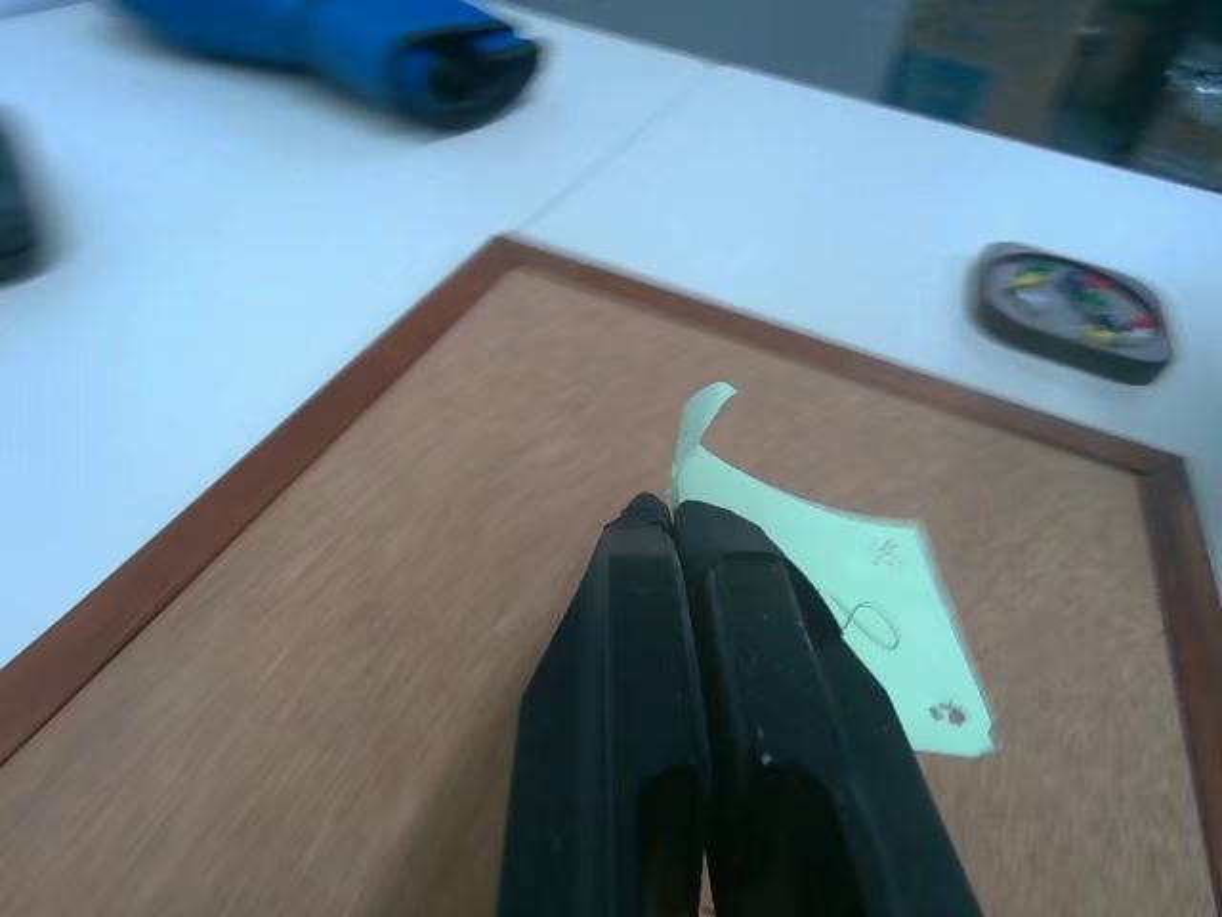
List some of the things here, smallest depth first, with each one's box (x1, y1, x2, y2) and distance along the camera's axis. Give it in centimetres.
- brown cork board: [0, 241, 1222, 917]; 17.9 cm
- black object: [968, 243, 1172, 386]; 35.3 cm
- colorful push pin: [1014, 287, 1054, 313]; 36.2 cm
- colorful push pin: [1077, 290, 1109, 313]; 36.7 cm
- colorful push pin: [1010, 271, 1046, 290]; 37.4 cm
- colorful push pin: [1058, 269, 1085, 298]; 37.5 cm

